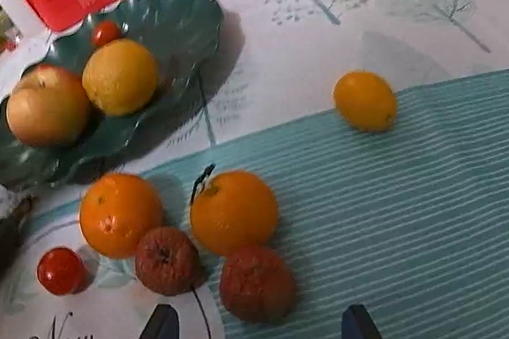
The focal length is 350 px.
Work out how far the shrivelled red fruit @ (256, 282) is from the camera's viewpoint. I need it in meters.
Approximately 0.134 meters.
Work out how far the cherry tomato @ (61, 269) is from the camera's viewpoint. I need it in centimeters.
Approximately 16.7 centimeters.
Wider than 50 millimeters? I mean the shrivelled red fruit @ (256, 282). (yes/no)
No.
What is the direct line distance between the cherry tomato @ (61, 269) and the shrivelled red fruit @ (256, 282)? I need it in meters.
Approximately 0.111 meters.
